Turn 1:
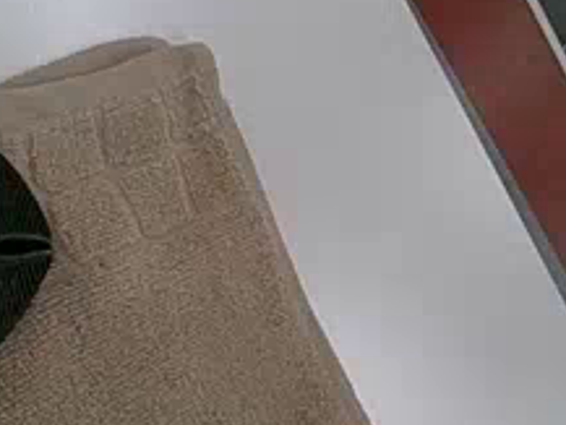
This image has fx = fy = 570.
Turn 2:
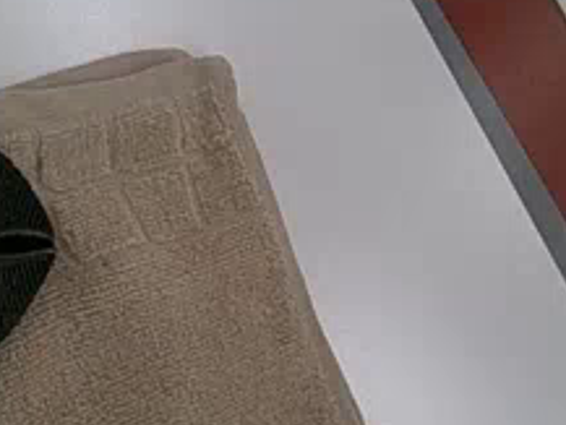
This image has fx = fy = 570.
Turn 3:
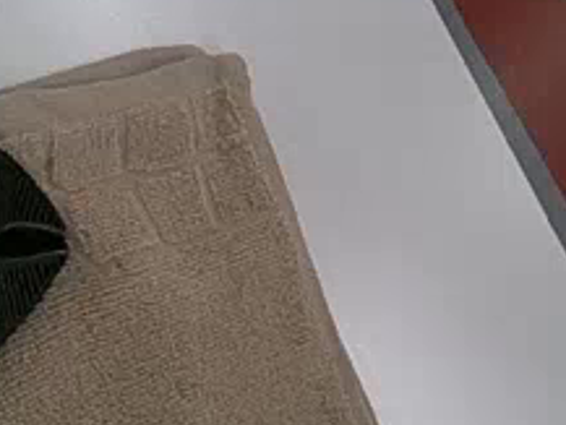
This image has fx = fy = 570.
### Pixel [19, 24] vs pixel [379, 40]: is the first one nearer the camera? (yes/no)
yes

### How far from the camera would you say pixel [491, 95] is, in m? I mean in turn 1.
2.04 meters or so.

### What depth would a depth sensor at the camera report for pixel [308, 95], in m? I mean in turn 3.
Looks like 0.48 meters.

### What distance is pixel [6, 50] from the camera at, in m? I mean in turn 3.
Roughly 0.36 meters.

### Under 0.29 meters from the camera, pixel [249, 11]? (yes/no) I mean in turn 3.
no

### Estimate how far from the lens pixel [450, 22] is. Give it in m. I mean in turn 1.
Around 1.99 meters.

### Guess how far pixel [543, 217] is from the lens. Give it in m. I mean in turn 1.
Looks like 2.06 meters.

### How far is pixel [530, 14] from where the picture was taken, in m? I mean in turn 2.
2.20 meters or so.

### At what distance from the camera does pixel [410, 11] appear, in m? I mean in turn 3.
About 0.56 meters.

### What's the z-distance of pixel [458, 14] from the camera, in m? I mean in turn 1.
I'd say 2.03 meters.

